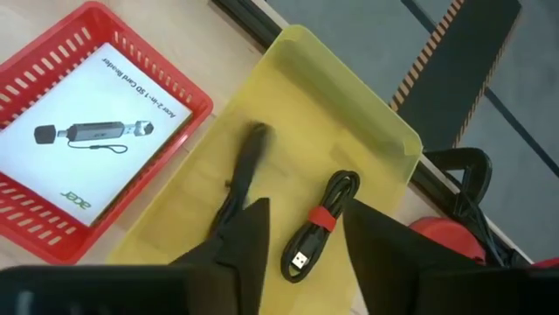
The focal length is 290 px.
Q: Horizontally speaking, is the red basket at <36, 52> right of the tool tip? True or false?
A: false
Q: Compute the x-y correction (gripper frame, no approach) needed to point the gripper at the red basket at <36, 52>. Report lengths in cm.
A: left: 17.6, then up: 5.6
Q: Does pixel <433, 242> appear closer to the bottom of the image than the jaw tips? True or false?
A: true
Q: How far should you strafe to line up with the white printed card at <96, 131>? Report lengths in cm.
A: left: 15.1
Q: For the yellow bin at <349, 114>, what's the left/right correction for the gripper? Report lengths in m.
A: right: 0.066
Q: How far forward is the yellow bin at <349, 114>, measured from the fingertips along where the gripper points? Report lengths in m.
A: 0.223
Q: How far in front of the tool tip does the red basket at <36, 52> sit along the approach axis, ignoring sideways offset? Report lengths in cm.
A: 10.6
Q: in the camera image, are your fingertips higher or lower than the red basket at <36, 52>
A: lower
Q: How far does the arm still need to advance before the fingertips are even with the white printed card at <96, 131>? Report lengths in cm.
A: 11.0
